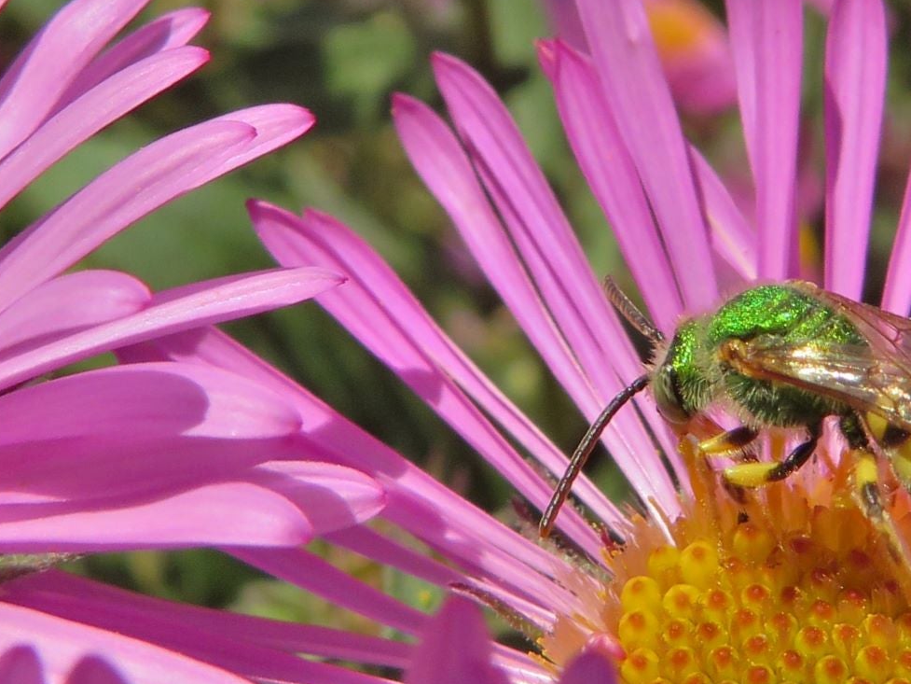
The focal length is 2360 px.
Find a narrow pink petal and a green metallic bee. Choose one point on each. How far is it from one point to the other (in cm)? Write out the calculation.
Narrow pink petal: at (559, 274), depth ≈ 5.8 cm
Green metallic bee: at (873, 404), depth ≈ 5.1 cm
Gap in the image plane ≈ 0.8 cm
Depth gap = 5.8 − 5.1 = 0.7 cm
Straight-line distance = √(gap in the image plane² + depth gap²) = √(0.8² + 0.7²) = 1.1 cm
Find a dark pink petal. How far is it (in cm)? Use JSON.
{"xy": [144, 665], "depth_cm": 4.5}
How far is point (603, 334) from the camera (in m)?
0.059
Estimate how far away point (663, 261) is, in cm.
5.9
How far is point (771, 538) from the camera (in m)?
0.054
